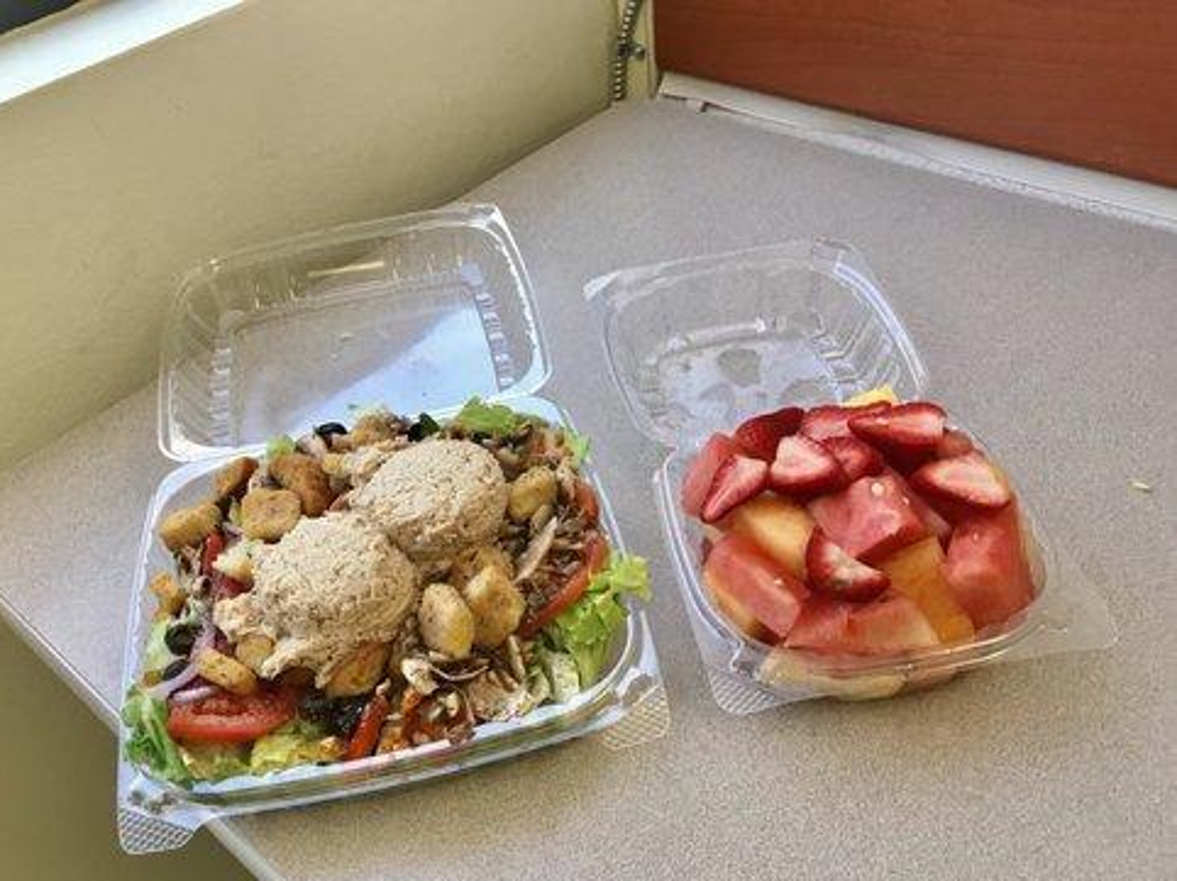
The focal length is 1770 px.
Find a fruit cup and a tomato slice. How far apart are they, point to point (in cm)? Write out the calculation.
Fruit cup: at (826, 486), depth ≈ 73.6 cm
Tomato slice: at (230, 716), depth ≈ 71.0 cm
Offset in the image plane ≈ 26.0 cm
Depth offset = 73.6 − 71.0 = 2.6 cm
Straight-line distance = √(offset in the image plane² + depth offset²) = √(26.0² + 2.6²) = 26.1 cm
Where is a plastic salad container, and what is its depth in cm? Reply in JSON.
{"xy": [335, 367], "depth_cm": 93.7}
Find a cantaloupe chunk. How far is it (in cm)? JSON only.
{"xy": [929, 589], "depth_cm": 71.4}
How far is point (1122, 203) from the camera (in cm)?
98.3
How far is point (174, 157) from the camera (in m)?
0.911
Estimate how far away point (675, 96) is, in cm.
116.1
